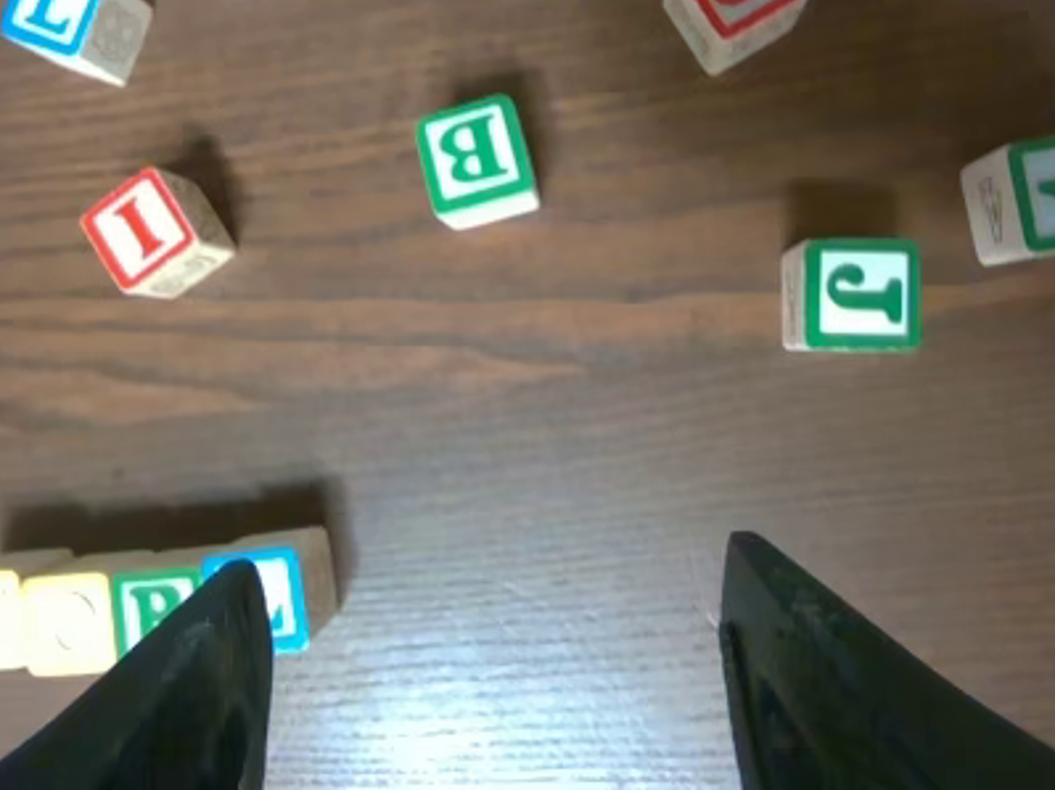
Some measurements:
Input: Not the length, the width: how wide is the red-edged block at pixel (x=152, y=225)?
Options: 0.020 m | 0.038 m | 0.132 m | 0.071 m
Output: 0.038 m
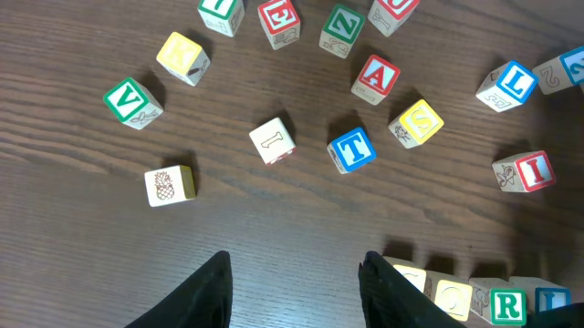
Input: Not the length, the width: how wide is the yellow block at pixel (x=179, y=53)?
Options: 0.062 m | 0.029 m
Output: 0.029 m
